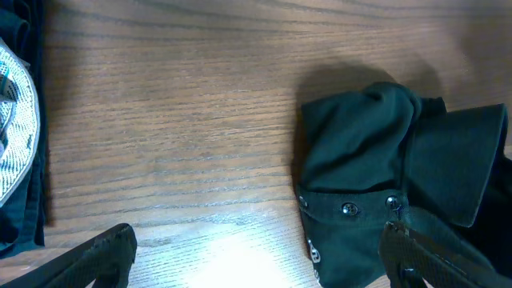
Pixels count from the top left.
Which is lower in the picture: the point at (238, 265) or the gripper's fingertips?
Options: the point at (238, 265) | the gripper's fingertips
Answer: the point at (238, 265)
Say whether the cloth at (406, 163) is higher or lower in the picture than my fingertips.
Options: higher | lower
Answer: higher
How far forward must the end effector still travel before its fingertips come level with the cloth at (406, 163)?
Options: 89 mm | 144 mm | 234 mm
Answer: 144 mm
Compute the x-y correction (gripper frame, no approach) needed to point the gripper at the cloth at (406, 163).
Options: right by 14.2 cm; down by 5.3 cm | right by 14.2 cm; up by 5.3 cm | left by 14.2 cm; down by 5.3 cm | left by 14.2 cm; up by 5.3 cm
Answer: right by 14.2 cm; down by 5.3 cm
